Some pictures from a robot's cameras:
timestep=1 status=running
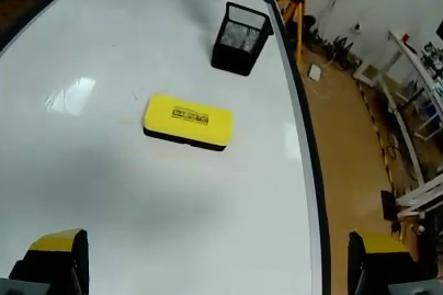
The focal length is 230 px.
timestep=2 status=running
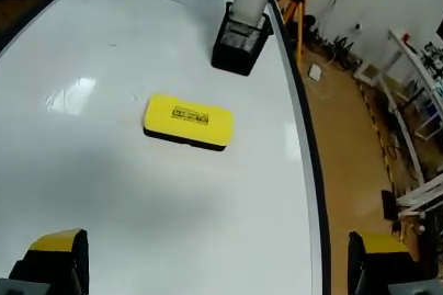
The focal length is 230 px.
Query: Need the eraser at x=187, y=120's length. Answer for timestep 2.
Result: 4.4 in, roughly.
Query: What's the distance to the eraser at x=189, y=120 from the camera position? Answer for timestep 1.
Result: 11.1 in from the camera.
